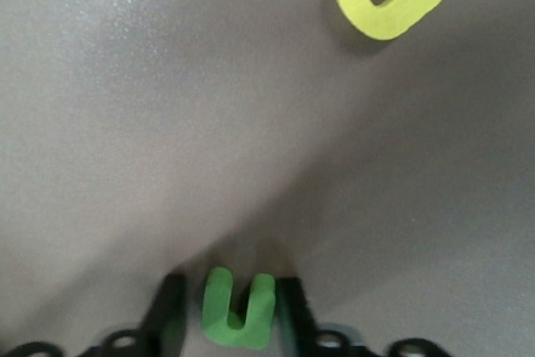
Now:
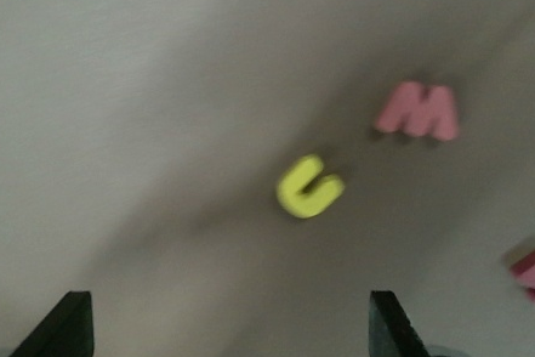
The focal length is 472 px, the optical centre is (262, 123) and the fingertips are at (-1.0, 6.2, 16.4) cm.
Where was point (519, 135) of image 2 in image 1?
out of view
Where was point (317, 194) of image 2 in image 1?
[398, 3]
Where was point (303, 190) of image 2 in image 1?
out of view
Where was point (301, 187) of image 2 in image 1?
out of view
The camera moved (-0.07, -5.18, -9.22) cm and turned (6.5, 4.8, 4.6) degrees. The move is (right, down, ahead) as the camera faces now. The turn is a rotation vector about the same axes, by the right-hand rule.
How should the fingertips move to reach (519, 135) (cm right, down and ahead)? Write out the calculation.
In image 1: out of view, so can't triangulate
Depth by eye ≈ 22.4 cm
Right of the camera = (x − centre x) × depth / focal length = (519 − 262) × 22.4 / 472 = 12.2 cm
Down from the camera = (y − centre y) × depth / focal length = (135 − 123) × 22.4 / 472 = 0.6 cm
From the fingertips = (right, down, depth) − fingertips = (12.2, 0.6, 22.4) − (-1.0, 6.2, 16.4) = (13.2, -5.6, 6.0) cm
Between the fingers? no
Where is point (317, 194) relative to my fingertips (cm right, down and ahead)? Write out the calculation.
In image 1: (398, 3)
Lens distortion: small
Corrected for the turn = (398, 3) rotated by (-6.5, -4.8, -4.6) degrees = (346, 52)
Shift in y = 52 − 194 = -142 px
Pixels from centre = 52 − 123 = -71 px
Depth = (focal length × move down − pixels from centre × move ahead) / shift = (472 × (-5.18) − (-71) × (-9.22)) / (-142) = (-2444.96 − 654.62) / (-142) = -3099.58 / (-142) = 21.8 cm
Right of the camera = (x − centre x) × depth / focal length = (317 − 262) × 21.8 / 472 = 2.5 cm
Down from the camera = (y − centre y) × depth / focal length = (194 − 123) × 21.8 / 472 = 3.3 cm
From the fingertips = (right, down, depth) − fingertips = (2.5, 3.3, 21.8) − (-1.0, 6.2, 16.4) = (3.5, -2.9, 5.4) cm
Between the fingers? no
